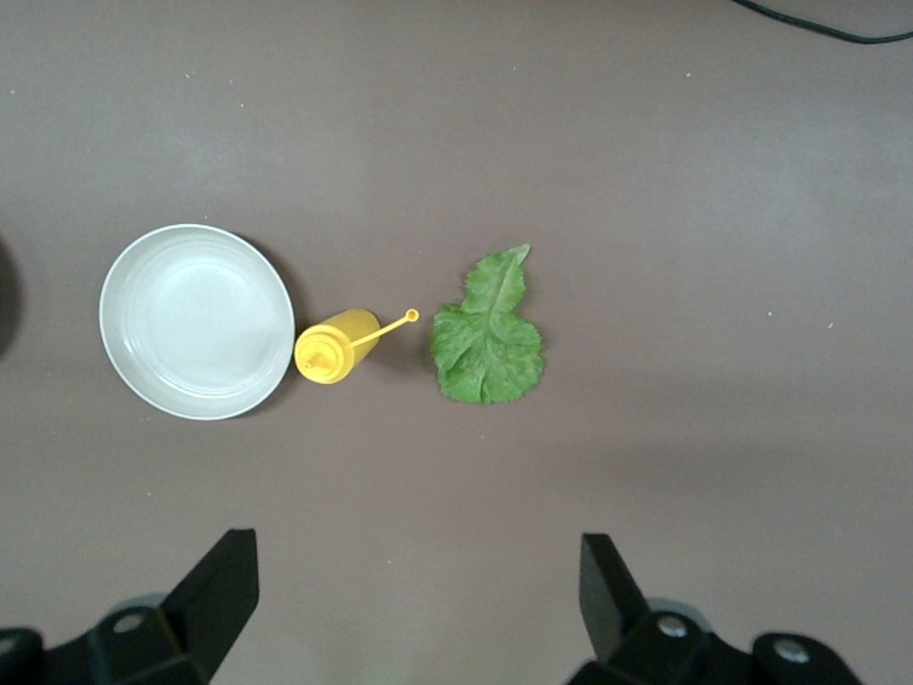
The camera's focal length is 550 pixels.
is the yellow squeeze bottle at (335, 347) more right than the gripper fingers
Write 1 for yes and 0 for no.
0
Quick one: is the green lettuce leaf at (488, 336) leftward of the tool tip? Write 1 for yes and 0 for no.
0
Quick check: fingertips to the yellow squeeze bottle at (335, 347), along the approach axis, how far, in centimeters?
That'd be 26.4 cm.
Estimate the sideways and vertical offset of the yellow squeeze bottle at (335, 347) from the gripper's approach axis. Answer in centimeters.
The gripper should go 8.1 cm to the left and 2.8 cm up.
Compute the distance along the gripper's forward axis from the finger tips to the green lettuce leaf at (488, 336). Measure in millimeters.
Roughly 396 mm.
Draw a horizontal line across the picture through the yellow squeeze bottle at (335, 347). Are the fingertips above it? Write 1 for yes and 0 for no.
0.
